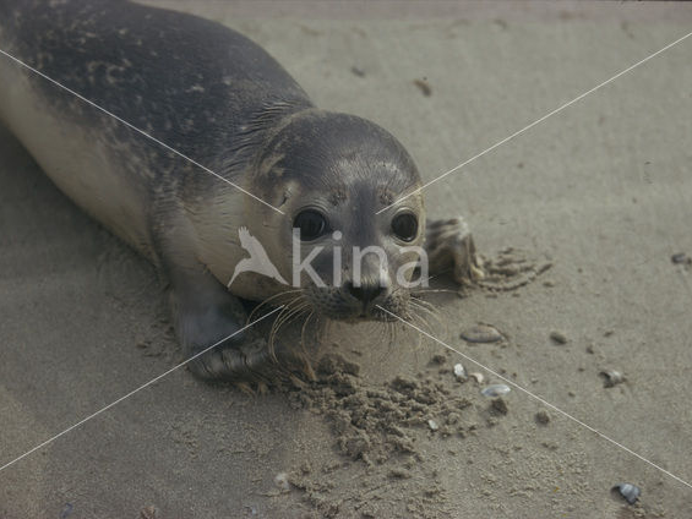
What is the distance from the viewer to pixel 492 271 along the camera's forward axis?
11.9 feet

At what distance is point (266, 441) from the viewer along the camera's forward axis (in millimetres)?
2809

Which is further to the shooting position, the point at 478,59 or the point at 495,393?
the point at 478,59

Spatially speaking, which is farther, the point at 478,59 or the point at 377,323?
the point at 478,59

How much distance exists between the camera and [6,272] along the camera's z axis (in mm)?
3473

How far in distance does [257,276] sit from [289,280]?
0.73ft

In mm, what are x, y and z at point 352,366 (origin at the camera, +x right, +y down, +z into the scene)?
(23, 412, 3036)

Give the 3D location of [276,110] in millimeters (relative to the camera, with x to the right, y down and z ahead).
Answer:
(-278, -593, 3140)

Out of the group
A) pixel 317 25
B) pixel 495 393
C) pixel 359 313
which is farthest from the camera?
pixel 317 25

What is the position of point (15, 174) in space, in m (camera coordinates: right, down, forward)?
(-1.68, -0.43, 3.97)

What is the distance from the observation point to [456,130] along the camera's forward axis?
4.38 meters

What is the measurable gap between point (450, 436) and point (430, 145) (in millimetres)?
1879

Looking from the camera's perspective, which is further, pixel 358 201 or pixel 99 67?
pixel 99 67

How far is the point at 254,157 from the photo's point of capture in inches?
117

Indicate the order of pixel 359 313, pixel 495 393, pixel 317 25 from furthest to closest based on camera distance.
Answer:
pixel 317 25
pixel 495 393
pixel 359 313

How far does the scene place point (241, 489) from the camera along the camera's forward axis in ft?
8.75

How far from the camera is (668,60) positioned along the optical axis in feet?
16.3

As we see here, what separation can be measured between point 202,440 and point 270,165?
1.01 meters

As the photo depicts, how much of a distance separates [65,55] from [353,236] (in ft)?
5.62

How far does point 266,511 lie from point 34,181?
2.23m

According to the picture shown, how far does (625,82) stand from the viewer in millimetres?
4795

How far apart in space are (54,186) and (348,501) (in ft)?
7.51

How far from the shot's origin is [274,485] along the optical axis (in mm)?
2679
